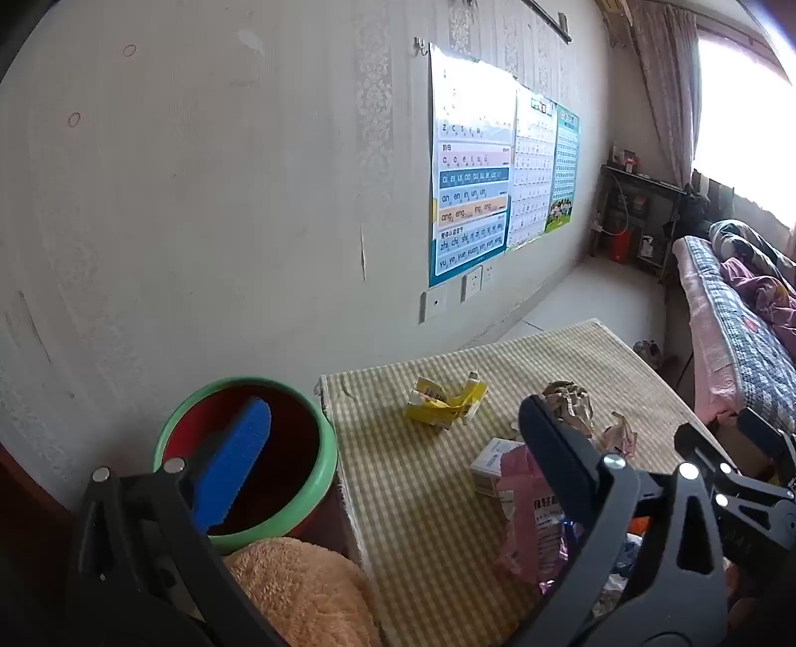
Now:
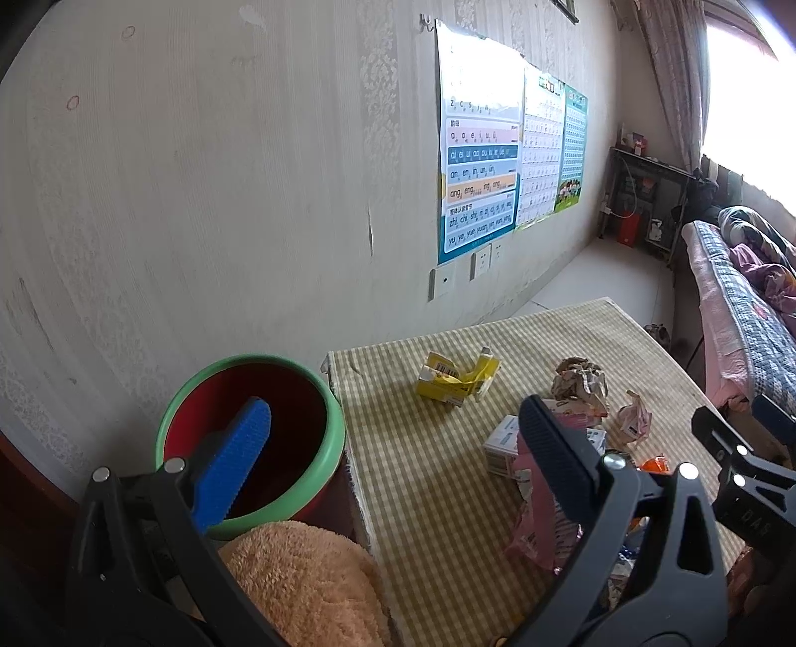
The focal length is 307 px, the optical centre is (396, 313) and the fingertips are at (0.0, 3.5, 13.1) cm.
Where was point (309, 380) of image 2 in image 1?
[302, 403]
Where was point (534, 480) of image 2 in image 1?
[516, 500]
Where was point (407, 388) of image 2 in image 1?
[397, 412]
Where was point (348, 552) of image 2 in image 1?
[341, 567]
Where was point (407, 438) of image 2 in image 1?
[397, 460]
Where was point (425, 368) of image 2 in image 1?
[414, 393]
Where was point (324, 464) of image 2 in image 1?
[318, 482]
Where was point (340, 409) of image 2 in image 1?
[332, 431]
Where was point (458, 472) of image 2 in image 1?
[447, 493]
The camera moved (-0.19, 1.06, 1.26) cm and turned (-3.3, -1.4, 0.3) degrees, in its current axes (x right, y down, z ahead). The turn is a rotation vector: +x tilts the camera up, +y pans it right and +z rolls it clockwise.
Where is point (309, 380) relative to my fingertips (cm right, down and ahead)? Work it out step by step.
Match in image 1: (302, 403)
Lens distortion: small
With the camera's turn undone = (302, 403) rotated by (3.3, 1.4, -0.3) degrees = (312, 384)
Disparity in y = 384 - 380 = 4 px, too small to triangulate
Depth ≈ 34.4 cm
Right of the camera ≈ -10.1 cm
Down from the camera ≈ 7.8 cm
From the fingertips = (right, down, depth) - fingertips = (-10.1, 7.8, 34.4) - (0.0, 3.5, 13.1) = (-10.1, 4.3, 21.3) cm
Is that point where the fingertips would close? no
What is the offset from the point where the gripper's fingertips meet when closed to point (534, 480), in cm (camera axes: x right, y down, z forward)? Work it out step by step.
Match in image 1: (516, 500)
Lens distortion: large, but it mostly cancels out here
With the camera's turn undone = (516, 500) rotated by (3.3, 1.4, -0.3) degrees = (522, 478)
Disparity in x = 522 - 534 = -12 px
Pixels from centre = 522 - 396 = 126 px
Depth = (focal length × move right - pixels from centre × move ahead) / disparity = (307 × (-0.19) - 126 × 1.26) / (-12) = (-58.33 - 158.76) / (-12) = -217.09 / (-12) = 18.1 cm
Right of the camera ≈ 9.9 cm
Down from the camera ≈ 12.1 cm
From the fingertips = (right, down, depth) - fingertips = (9.9, 12.1, 18.1) - (0.0, 3.5, 13.1) = (9.9, 8.6, 5.0) cm
Is that point where the fingertips would close? no
